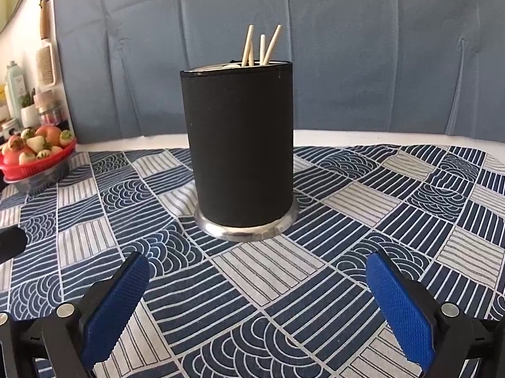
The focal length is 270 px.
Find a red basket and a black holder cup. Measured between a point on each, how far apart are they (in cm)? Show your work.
Red basket: at (32, 170), depth ≈ 32.8 cm
Black holder cup: at (238, 112), depth ≈ 21.0 cm
Difference across the image ≈ 35.1 cm
Depth difference = 32.8 - 21.0 = 11.8 cm
Distance = sqrt(difference across the image^2 + depth difference^2) = sqrt(35.1^2 + 11.8^2) = 37.0 cm
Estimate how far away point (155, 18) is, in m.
0.45
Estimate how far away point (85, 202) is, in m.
0.34
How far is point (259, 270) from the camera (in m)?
0.22
